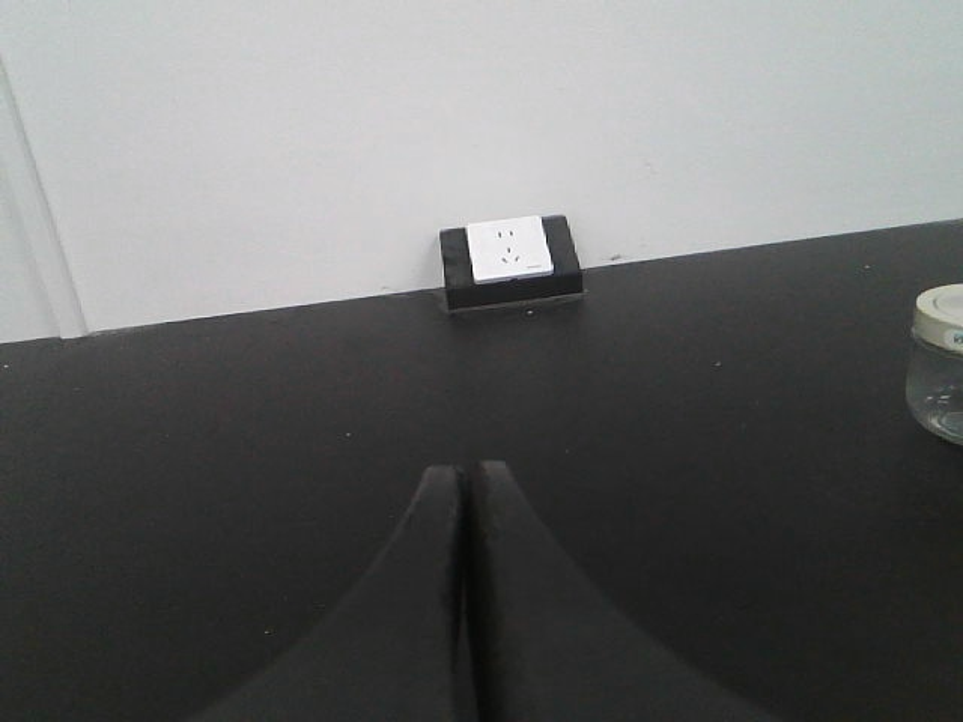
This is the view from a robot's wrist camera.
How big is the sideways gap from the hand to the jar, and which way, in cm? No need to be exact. right 28 cm
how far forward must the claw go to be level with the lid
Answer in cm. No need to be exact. 29 cm
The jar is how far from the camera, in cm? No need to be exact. 43 cm
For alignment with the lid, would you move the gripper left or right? right
